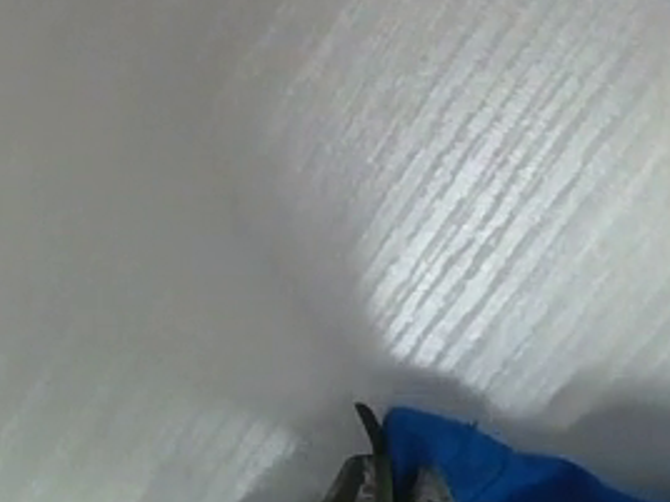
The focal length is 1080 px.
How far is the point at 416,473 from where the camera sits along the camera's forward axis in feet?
0.471

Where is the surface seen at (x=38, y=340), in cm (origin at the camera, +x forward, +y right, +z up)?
(13.9, -3.7, -1.2)

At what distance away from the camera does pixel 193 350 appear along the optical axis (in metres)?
0.143

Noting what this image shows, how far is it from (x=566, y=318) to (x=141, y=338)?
0.058 metres

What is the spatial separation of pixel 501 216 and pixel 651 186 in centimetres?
2.1

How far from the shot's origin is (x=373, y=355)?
14.8 cm

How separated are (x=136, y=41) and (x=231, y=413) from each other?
0.171 ft

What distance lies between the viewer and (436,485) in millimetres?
134

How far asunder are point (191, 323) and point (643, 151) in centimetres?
6.3

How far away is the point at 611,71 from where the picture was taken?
0.134 meters

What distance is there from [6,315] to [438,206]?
2.20 inches

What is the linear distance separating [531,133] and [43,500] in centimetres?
8.3

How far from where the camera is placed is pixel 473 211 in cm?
14.0

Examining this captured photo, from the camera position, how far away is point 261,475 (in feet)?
0.504

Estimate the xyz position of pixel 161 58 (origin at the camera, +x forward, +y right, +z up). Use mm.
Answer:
(125, -19, 21)

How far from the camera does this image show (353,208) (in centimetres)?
13.7

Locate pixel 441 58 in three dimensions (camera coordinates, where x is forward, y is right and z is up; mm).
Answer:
(130, 13, 22)

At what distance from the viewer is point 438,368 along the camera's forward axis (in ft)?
0.492
